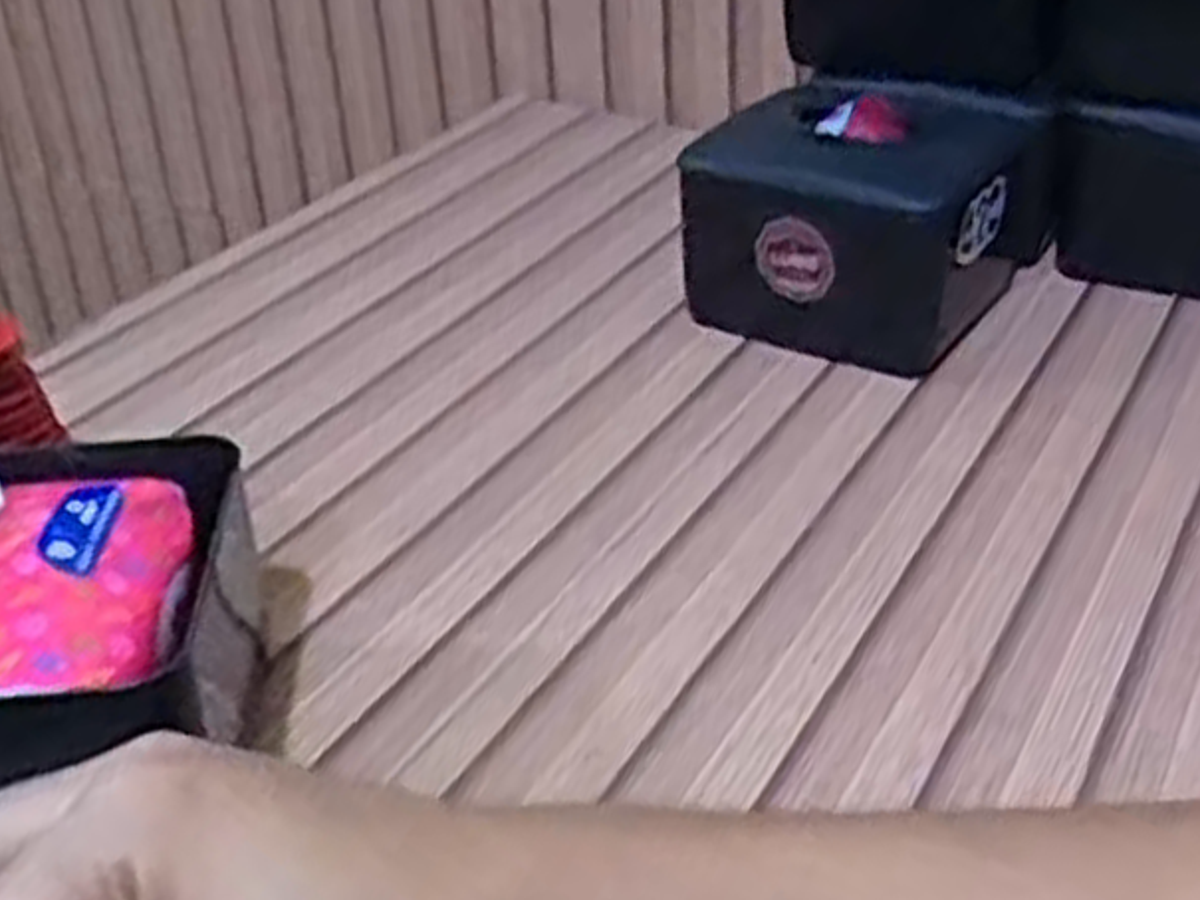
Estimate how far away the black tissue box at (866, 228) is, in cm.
70.8
